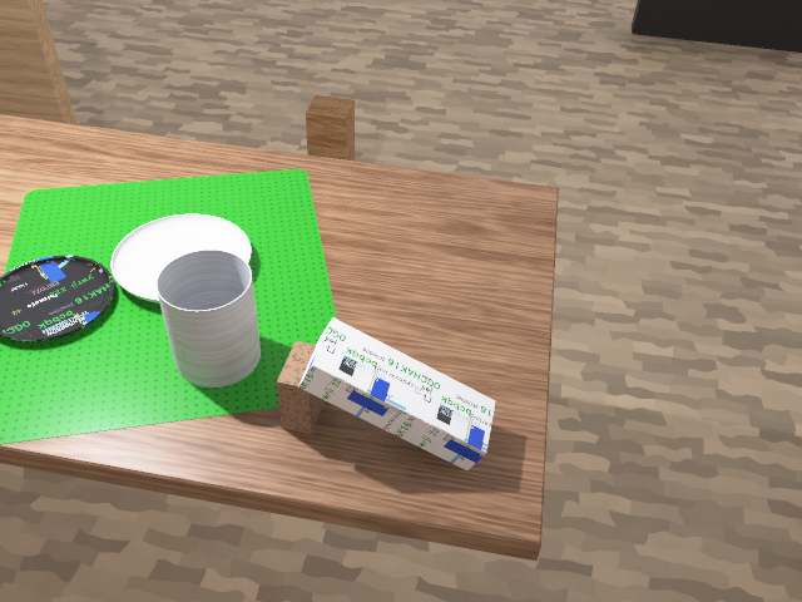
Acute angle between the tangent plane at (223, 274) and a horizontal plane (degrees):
90°
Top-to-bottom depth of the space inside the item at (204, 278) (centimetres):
11 centimetres
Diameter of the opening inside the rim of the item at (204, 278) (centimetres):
9 centimetres
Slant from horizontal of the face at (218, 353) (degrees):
89°
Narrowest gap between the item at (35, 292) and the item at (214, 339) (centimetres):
10 centimetres
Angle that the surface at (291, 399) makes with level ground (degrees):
90°
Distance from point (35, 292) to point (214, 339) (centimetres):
28 centimetres
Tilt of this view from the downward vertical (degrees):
47°
